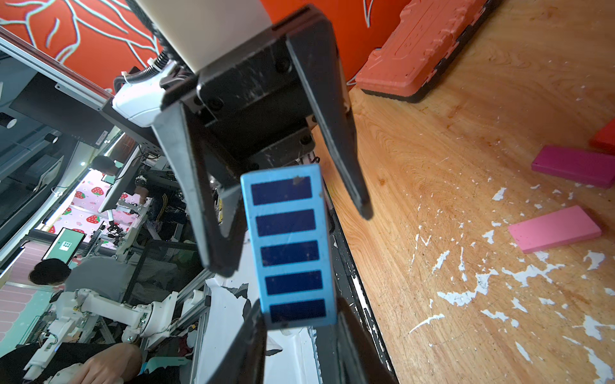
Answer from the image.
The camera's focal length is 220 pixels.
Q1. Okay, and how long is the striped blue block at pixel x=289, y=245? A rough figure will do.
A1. 58 millimetres

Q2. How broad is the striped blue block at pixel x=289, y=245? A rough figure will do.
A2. 29 millimetres

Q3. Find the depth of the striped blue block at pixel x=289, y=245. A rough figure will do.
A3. 82 millimetres

